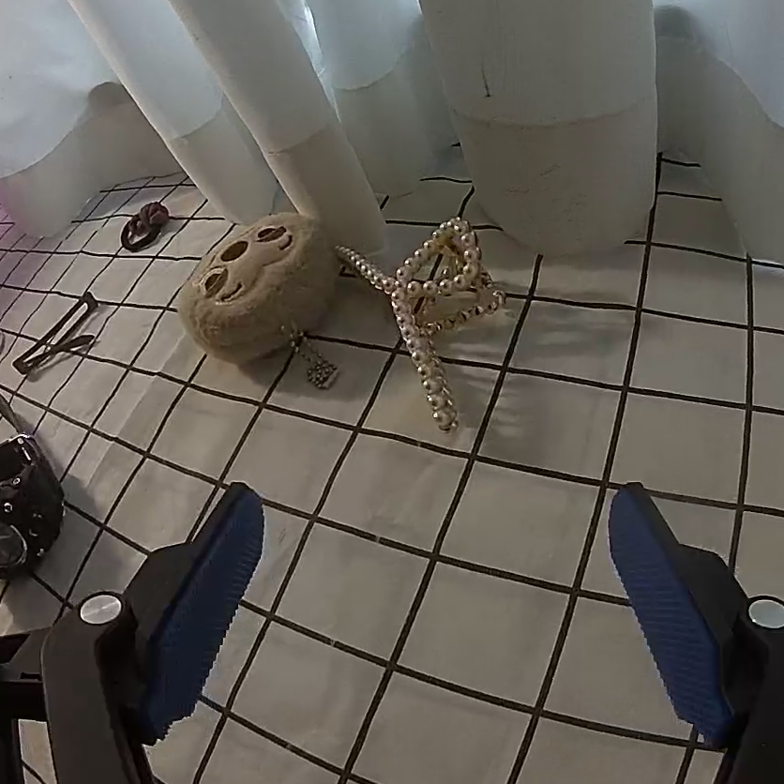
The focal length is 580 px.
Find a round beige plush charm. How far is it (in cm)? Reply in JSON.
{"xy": [263, 288], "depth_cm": 22.6}
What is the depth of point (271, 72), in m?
0.206
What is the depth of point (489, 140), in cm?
22.0
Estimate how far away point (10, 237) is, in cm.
43.9
